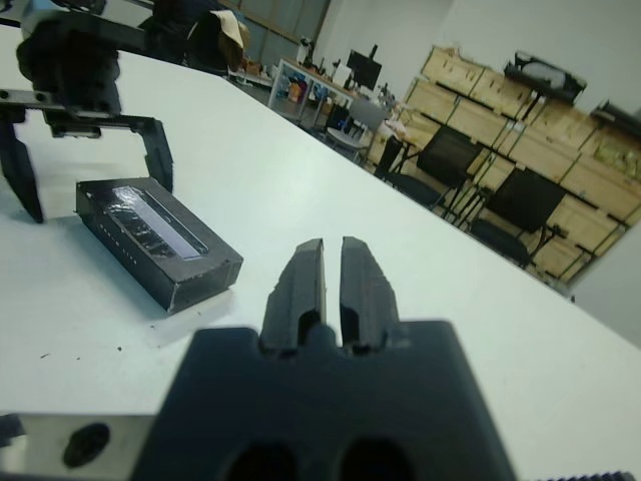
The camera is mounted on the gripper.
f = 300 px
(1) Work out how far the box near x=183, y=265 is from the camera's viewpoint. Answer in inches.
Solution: The camera is 7 inches from the box near x=183, y=265.
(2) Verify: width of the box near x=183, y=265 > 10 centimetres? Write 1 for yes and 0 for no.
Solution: 0
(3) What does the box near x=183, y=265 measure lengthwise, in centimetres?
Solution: Roughly 12 centimetres.
